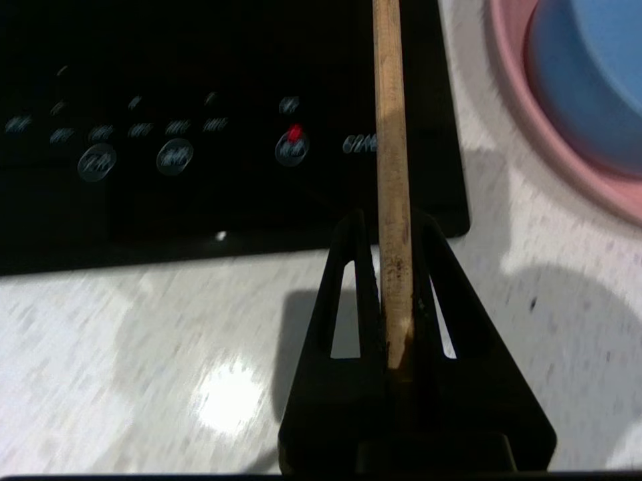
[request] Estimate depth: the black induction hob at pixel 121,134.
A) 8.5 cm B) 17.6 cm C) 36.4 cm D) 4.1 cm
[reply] B
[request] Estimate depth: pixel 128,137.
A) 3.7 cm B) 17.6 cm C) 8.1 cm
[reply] B
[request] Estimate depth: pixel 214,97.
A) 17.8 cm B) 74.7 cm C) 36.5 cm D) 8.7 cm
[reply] A
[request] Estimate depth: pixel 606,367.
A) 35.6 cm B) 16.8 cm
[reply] B
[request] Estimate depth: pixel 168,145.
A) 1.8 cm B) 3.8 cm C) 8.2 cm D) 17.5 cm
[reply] D
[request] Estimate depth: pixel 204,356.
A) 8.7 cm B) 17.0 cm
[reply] B
